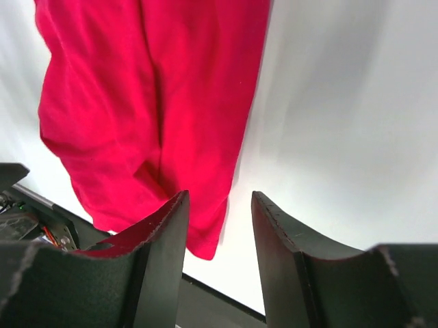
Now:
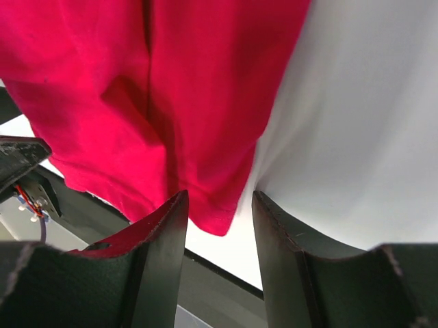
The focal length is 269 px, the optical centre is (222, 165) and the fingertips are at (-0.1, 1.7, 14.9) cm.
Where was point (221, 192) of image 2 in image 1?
[207, 229]
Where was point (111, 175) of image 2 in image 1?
[131, 219]
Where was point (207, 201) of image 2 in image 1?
[198, 235]
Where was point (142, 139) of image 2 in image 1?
[156, 197]
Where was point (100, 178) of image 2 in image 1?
[122, 221]
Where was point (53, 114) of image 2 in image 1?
[93, 178]
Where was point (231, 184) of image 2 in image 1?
[214, 224]
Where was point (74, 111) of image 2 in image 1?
[108, 177]
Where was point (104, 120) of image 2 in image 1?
[128, 183]
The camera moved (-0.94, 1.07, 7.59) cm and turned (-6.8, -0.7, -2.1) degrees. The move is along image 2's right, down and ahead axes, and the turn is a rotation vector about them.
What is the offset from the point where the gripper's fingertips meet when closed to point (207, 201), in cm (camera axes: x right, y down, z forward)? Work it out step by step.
Same point in image 1: (198, 235)
Lens distortion: small
With the camera's turn undone = (198, 235) rotated by (6.8, 0.7, 2.1) degrees = (200, 201)
Disparity in x = 200 - 207 = -7 px, too small to triangulate
Depth: about 16.0 cm
Right of the camera = (x - centre x) * depth / focal length = (207 - 222) * 16.0 / 269 = -0.9 cm
Down from the camera = (y - centre y) * depth / focal length = (201 - 165) * 16.0 / 269 = 2.1 cm
Offset = (right, down, depth) - fingertips = (-0.9, 2.1, 16.0) - (-0.1, 1.7, 14.9) = (-0.8, 0.4, 1.1) cm
Would closing now pinch that exact spot? maybe
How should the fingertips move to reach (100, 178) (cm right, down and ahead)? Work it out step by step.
Same point in image 1: (122, 221)
Lens distortion: small
With the camera's turn undone = (122, 221) rotated by (6.8, 0.7, 2.1) degrees = (126, 185)
Disparity in x = 126 - 100 = 26 px
Pixels from centre = 126 - 222 = -96 px
Depth = (focal length * move right - pixels from centre * move ahead) / disparity = (269 * (-0.94) - (-96) * 7.59) / 26 = (-252.86 - (-728.64)) / 26 = 475.78 / 26 = 18.3 cm
Right of the camera = (x - centre x) * depth / focal length = (100 - 222) * 18.3 / 269 = -8.3 cm
Down from the camera = (y - centre y) * depth / focal length = (178 - 165) * 18.3 / 269 = 0.9 cm
Offset = (right, down, depth) - fingertips = (-8.3, 0.9, 18.3) - (-0.1, 1.7, 14.9) = (-8.2, -0.8, 3.4) cm
Would closing now pinch that exact spot? no
